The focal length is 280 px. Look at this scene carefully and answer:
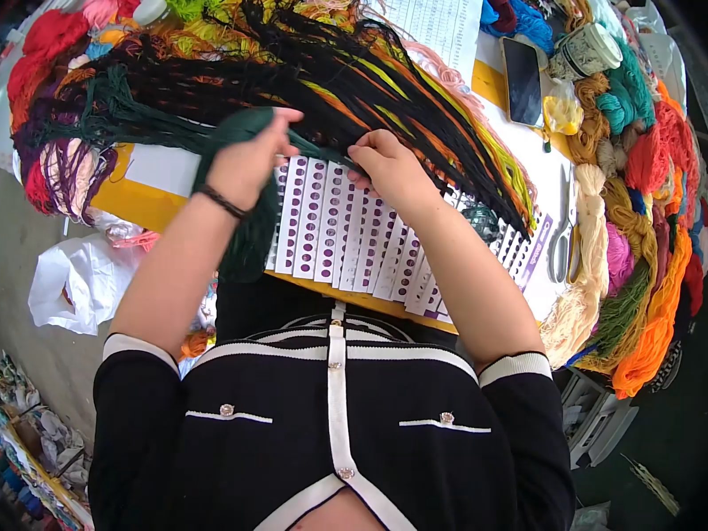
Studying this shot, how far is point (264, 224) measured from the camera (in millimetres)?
327

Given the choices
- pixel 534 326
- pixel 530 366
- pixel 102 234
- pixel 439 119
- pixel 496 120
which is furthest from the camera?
pixel 102 234

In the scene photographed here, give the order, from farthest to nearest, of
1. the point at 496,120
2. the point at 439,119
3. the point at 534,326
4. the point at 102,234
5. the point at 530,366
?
the point at 102,234 > the point at 496,120 > the point at 439,119 > the point at 534,326 > the point at 530,366

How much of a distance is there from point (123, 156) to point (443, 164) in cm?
51.6

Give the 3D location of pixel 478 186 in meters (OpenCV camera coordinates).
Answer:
(0.180, -0.113, 0.355)

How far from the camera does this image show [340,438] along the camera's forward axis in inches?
7.40

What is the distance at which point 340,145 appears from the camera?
1.099 feet

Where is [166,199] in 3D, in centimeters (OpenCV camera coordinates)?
(-28.3, -10.2, 33.8)

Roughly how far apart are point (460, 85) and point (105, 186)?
617 mm

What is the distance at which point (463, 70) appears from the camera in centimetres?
33.8

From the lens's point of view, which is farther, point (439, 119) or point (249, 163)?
point (439, 119)

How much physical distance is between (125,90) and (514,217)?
671 millimetres

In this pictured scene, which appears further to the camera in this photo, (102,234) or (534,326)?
(102,234)

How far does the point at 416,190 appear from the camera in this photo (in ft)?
0.90

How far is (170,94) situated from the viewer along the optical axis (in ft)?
1.00

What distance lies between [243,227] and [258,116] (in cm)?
13.9

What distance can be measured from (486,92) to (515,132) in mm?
83

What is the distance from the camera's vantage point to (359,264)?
14.53 inches

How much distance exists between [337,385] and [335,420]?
0.03m

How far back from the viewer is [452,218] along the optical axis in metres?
0.27

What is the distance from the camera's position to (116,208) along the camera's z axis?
0.33 m

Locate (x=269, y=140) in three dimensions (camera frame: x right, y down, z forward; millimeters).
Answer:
(-90, -136, 267)
